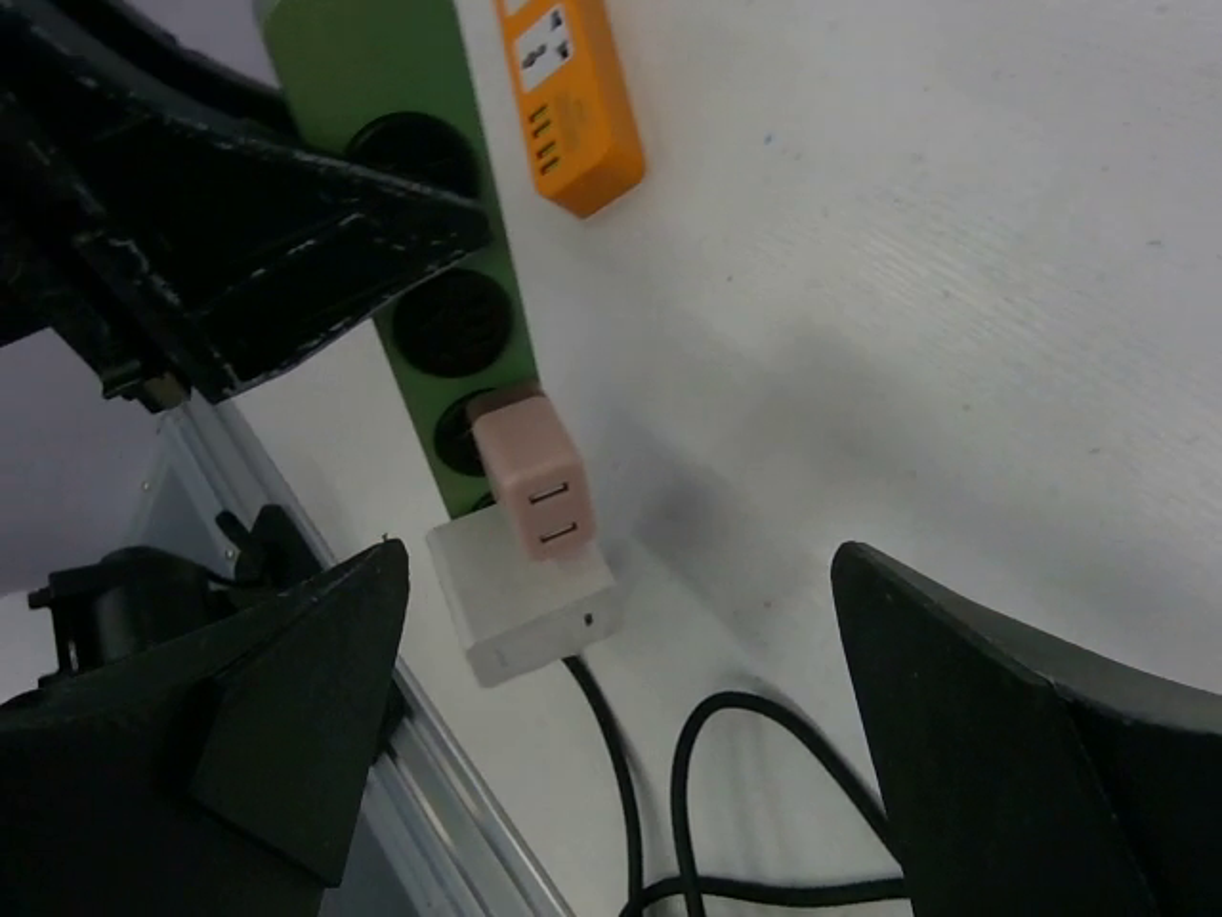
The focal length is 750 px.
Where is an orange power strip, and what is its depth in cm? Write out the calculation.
Location: (579, 125)
Opposite edges: (519, 114), (625, 87)
Apparent size = sqrt((625 - 519)**2 + (114 - 87)**2) = 109 px
True size ~ 5.5 cm
Depth = focal length * true size / apparent size = 750 * 5.5 / 109 = 37.8 cm
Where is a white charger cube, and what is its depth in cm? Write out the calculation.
Location: (524, 612)
Opposite edges: (451, 612), (600, 553)
Apparent size = sqrt((600 - 451)**2 + (612 - 553)**2) = 160 px
True size ~ 5.2 cm
Depth = focal length * true size / apparent size = 750 * 5.2 / 160 = 24.4 cm
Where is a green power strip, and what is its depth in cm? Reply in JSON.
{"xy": [358, 62], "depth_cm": 17.5}
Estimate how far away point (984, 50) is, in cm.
28.1
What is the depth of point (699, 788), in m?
0.33
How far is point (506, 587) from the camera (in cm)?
24.7
